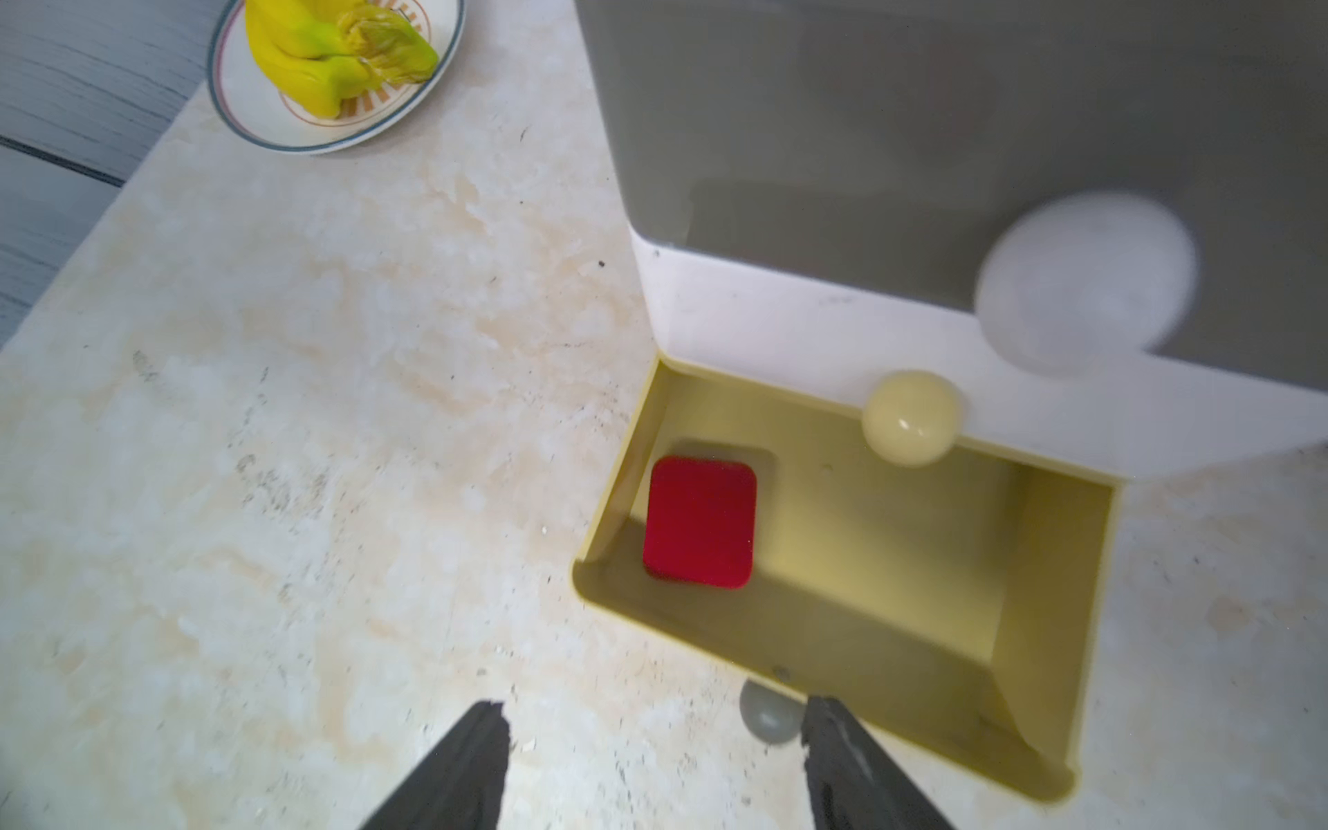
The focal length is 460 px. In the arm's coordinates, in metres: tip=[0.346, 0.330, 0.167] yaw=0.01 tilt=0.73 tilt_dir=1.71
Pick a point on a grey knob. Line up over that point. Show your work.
Grey knob: pixel (768, 711)
Going straight down, the gripper lands at: (689, 635)
Gap right in the picture ≈ 0.032 m
Gap up in the picture ≈ -0.028 m
Picture right, in the arm's axes = (cos(yaw), sin(yaw)) = (cos(0.01), sin(0.01)) = (1.000, 0.010)
Picture up, in the arm's axes = (-sin(yaw), cos(yaw)) = (-0.010, 1.000)
Move = gap right * picture right + gap up * picture up = 0.032 * (1.000, 0.010) + (-0.028) * (-0.010, 1.000) = (0.032, -0.028) m
Goal = tip + move = (0.346, 0.330) + (0.032, -0.028) = (0.378, 0.302) m
Length of the move = sqrt(0.032^2 + (-0.028)^2) = 0.043 m
Lined up already (within 0.02 m)? 0.043 >= 0.02, so no
